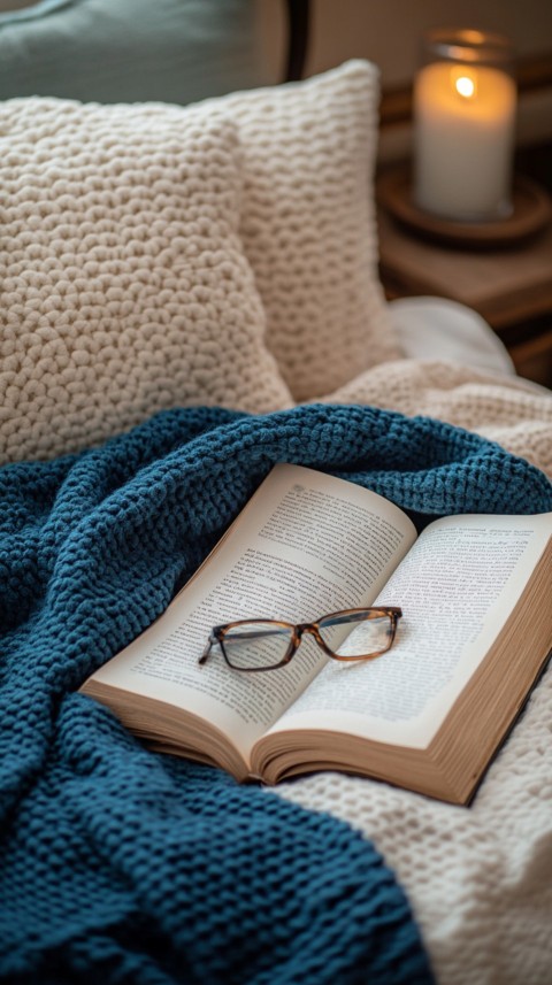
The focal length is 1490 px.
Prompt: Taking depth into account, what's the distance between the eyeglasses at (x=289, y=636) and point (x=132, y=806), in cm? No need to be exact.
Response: Approximately 18 centimeters.

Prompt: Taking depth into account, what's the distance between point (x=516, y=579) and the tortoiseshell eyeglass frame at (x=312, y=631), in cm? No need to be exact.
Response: Approximately 15 centimeters.

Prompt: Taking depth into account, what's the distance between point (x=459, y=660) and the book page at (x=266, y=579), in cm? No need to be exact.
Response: Approximately 17 centimeters.

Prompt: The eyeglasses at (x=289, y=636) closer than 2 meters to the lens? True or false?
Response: True

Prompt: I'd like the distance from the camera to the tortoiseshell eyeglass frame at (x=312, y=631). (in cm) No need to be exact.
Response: Depth: 105 centimeters.

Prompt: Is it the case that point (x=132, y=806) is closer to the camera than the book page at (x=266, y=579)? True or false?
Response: True

